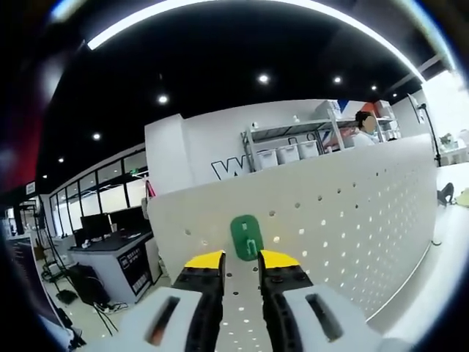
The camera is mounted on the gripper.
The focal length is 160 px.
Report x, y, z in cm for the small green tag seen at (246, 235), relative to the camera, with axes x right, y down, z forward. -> (0.7, 4.9, 13.2)
